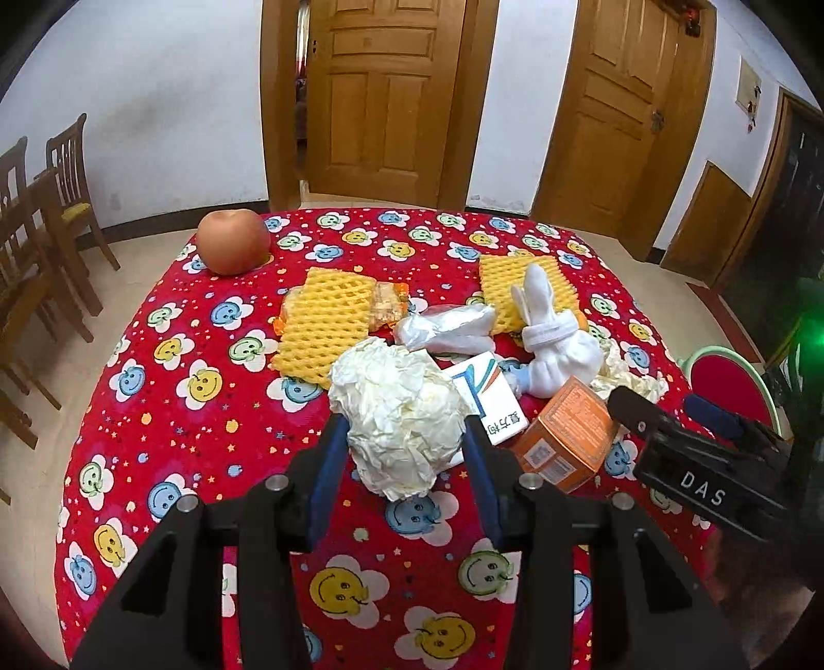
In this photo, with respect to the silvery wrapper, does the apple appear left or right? left
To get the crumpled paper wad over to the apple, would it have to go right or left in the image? left
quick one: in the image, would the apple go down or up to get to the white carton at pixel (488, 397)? down
